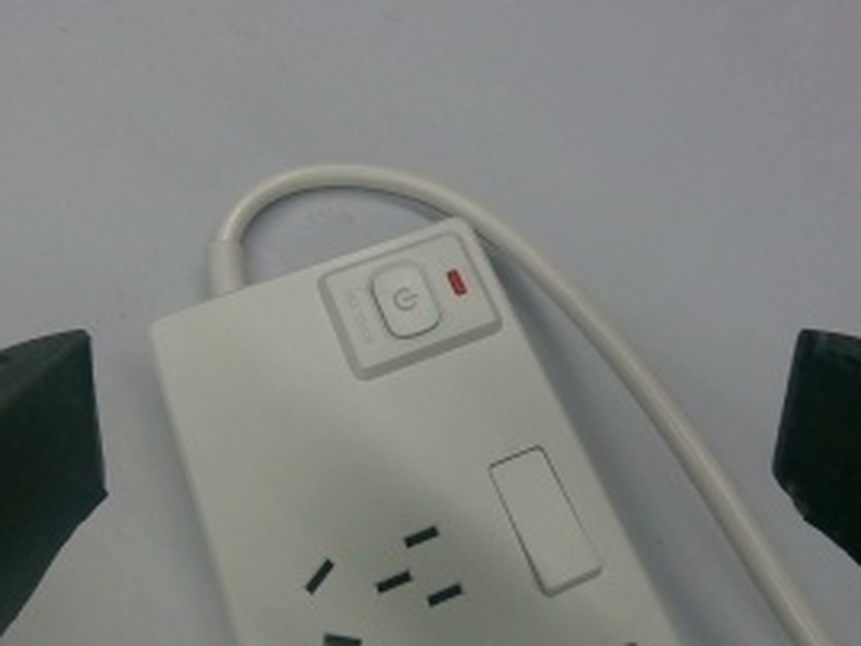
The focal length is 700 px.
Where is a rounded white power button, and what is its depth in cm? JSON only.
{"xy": [401, 292], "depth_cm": 16.6}
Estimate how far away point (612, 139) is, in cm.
21.9
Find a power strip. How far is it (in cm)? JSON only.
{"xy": [430, 570], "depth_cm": 14.4}
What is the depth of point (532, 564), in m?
0.14
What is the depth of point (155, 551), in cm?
16.7
